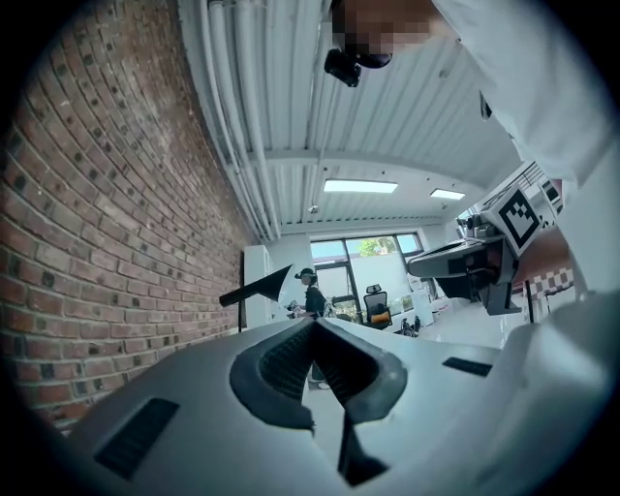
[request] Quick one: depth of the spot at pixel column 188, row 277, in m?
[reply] 0.746 m.
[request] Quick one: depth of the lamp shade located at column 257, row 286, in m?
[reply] 0.478 m.
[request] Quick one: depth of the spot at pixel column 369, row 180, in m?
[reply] 1.918 m.
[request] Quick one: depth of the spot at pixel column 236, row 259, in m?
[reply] 1.662 m.
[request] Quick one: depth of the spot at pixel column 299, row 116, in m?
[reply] 1.315 m.
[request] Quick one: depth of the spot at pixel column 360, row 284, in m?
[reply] 3.415 m.
